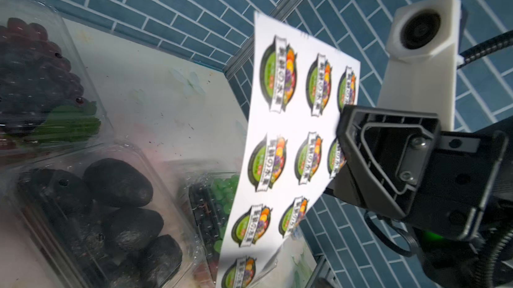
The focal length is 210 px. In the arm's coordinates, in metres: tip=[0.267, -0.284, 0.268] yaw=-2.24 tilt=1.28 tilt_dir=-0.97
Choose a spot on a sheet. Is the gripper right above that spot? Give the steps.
Sheet: pixel (287, 145)
Going straight down, the gripper lands at: (228, 283)
Offset right in the image ≈ -0.016 m (as if seen from straight overhead; perspective puts the point's pixel right of the landing spot)
Offset up in the image ≈ 0.037 m
Image right, in the arm's axes = (cos(yaw), sin(yaw)) = (cos(-2.24), sin(-2.24)) = (-0.620, -0.784)
Image up, in the arm's axes = (-sin(yaw), cos(yaw)) = (0.784, -0.620)
Move = offset right × image right + offset up × image up = -0.016 × (-0.620, -0.784) + 0.037 × (0.784, -0.620) = (0.039, -0.010) m
Goal = tip + move = (0.267, -0.284) + (0.039, -0.010) = (0.306, -0.294) m
Distance to move = √(0.039² + (-0.010)²) = 0.040 m
Lined up (within 0.02 m)? 0.040 ≥ 0.02, so no
